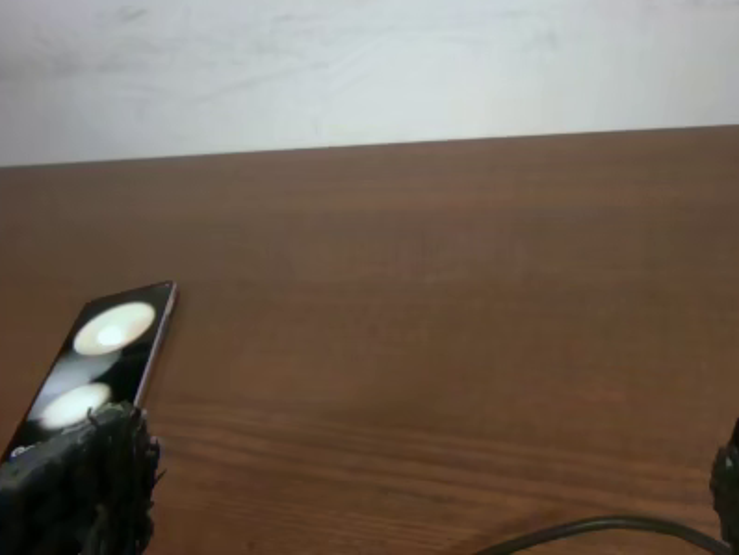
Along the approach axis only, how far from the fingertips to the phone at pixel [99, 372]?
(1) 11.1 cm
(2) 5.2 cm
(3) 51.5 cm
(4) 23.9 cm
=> 4
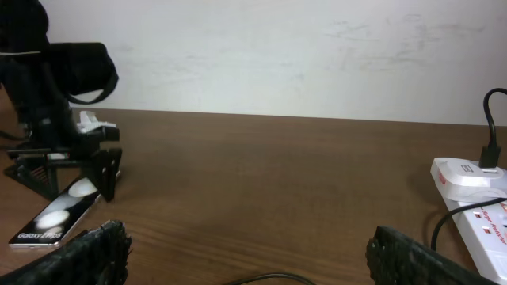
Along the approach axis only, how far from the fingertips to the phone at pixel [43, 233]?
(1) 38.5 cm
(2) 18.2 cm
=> 2
